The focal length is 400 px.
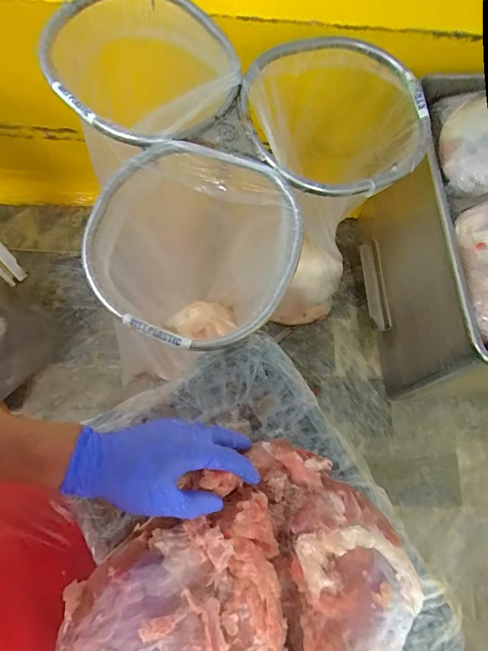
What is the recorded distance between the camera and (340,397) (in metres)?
1.302

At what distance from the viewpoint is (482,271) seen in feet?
2.328

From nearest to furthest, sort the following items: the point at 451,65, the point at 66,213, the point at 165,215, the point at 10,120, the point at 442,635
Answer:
the point at 442,635
the point at 165,215
the point at 451,65
the point at 10,120
the point at 66,213

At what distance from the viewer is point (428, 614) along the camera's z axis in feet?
1.674

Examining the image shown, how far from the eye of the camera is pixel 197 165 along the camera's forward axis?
644 mm

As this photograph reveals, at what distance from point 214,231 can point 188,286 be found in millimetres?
277

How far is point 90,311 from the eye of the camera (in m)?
1.350

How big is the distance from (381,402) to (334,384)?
6.05 inches

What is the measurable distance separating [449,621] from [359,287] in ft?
3.276

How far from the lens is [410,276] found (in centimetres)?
100.5

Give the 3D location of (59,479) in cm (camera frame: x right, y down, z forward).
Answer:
(-15.7, 13.1, 34.2)

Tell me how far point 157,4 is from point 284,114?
0.968 feet

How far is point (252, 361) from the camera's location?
23.08 inches

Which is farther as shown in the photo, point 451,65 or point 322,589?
point 451,65

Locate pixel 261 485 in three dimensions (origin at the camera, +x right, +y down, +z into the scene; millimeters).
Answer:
(18, 172, 431)

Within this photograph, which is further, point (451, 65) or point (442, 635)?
point (451, 65)

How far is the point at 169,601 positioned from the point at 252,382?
0.287m

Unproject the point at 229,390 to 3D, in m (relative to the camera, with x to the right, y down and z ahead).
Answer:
(-0.021, 0.093, 0.577)

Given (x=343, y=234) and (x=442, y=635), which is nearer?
(x=442, y=635)

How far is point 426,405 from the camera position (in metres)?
1.235

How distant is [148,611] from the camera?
365 mm

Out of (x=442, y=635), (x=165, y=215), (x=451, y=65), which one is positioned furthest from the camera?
(x=451, y=65)

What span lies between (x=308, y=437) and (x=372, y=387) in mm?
788
